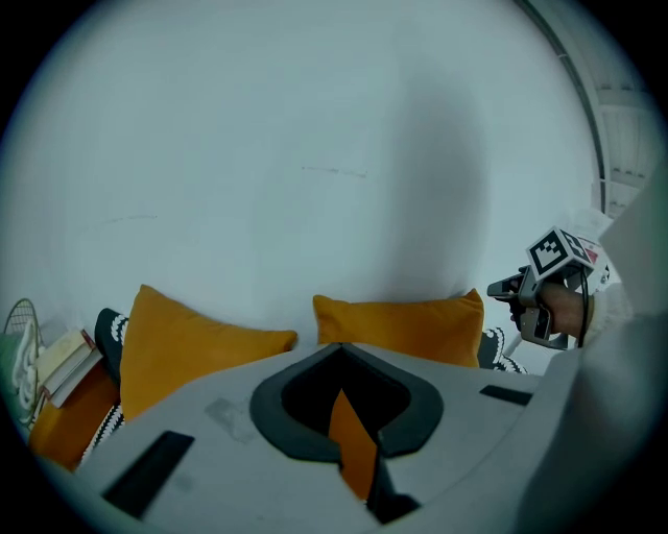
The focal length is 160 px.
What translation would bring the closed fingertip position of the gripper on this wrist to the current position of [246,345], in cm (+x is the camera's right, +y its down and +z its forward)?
(-14.6, 6.9, 10.4)

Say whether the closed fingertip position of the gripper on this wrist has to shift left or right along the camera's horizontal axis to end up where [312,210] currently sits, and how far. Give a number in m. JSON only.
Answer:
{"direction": "left", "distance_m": 0.042}

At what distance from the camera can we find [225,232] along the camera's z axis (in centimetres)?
22.6

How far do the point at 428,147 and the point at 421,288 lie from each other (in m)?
0.273

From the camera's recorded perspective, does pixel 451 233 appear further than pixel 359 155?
Yes

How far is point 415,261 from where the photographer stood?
11.22 inches

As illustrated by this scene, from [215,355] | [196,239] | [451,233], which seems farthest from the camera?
[451,233]

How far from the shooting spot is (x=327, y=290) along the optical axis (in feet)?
0.937

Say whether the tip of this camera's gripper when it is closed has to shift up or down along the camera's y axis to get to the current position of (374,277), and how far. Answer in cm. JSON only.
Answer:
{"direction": "up", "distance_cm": 3.4}

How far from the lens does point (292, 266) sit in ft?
0.859

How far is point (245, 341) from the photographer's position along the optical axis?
21.8cm

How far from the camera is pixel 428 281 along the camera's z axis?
0.306 m

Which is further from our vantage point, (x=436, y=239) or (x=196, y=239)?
(x=436, y=239)

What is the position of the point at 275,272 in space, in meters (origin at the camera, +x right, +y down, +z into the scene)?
(-0.103, 0.009, 0.262)

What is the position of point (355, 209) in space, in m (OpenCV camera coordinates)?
(0.033, -0.093, 0.239)

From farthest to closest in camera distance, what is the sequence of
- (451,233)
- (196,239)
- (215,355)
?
(451,233) > (196,239) > (215,355)

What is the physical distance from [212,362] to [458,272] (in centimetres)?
50.4

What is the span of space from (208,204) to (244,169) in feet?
0.278

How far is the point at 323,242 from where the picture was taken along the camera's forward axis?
253 mm

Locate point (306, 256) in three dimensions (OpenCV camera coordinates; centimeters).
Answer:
(-4.7, -2.0, 25.8)

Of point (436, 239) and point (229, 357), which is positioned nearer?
point (229, 357)

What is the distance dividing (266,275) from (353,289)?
0.519 feet

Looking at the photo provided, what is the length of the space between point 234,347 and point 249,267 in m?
0.134

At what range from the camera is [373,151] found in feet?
0.685

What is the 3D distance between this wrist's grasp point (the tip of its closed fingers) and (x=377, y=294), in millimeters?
207

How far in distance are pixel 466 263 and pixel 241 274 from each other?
0.471 metres

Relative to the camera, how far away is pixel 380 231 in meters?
0.256
